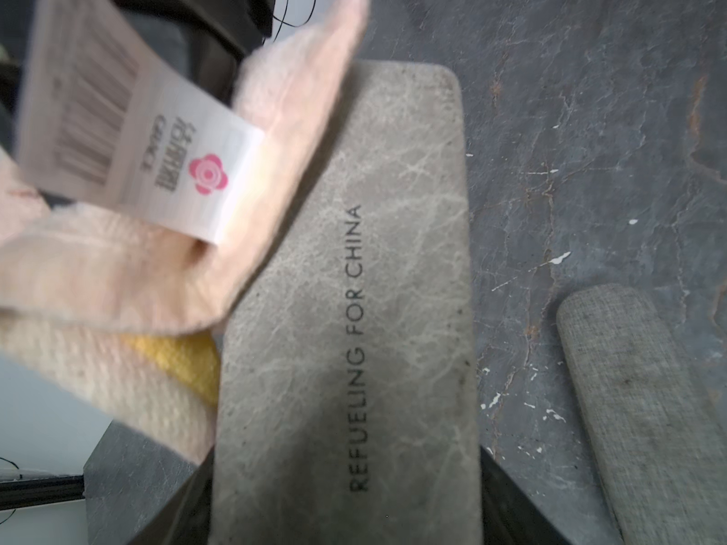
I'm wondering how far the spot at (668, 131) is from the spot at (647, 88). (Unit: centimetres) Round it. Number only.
5
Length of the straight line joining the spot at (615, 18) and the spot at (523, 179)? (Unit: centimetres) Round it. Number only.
18
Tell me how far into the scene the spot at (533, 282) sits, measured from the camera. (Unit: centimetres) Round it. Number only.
27
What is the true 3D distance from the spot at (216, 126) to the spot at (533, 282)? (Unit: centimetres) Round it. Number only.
28
